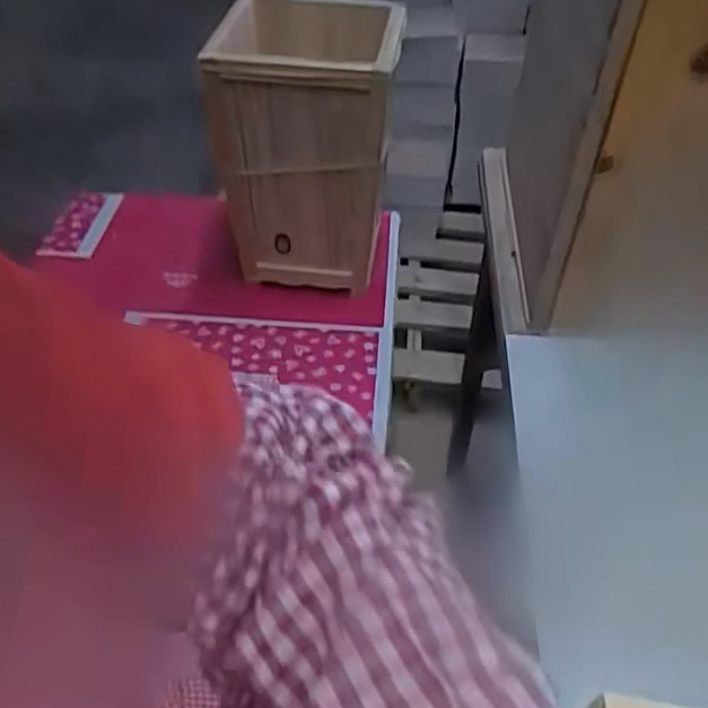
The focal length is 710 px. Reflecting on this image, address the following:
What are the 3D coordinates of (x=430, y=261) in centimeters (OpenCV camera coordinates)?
(19.8, -23.9, 185.0)

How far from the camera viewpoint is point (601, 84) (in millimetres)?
538

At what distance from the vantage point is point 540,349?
2.330 ft

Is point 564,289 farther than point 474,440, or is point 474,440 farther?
point 474,440

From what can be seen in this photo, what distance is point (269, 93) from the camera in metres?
0.936

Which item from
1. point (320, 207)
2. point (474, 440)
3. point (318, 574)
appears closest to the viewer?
point (318, 574)

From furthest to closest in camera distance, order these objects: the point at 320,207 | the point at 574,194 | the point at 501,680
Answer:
the point at 320,207 > the point at 574,194 > the point at 501,680

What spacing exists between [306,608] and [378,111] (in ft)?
2.667

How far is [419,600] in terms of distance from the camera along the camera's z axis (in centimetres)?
20.0

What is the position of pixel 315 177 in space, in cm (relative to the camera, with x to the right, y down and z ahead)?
(-5.6, -25.6, 104.4)

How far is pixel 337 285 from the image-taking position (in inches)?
45.81

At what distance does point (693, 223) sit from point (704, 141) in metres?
0.078

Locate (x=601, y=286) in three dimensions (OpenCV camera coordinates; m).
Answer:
(0.235, -0.064, 0.681)

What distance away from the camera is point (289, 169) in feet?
3.419

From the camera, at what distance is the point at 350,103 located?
0.928 meters

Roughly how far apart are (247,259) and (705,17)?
2.515ft

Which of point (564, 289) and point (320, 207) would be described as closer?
point (564, 289)

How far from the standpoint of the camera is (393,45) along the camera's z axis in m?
1.020

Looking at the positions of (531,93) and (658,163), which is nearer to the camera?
(658,163)

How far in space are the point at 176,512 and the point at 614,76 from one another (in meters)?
0.466

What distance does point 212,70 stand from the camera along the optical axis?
0.931 m

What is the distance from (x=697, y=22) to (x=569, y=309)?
280mm

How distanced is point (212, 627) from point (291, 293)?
39.14 inches
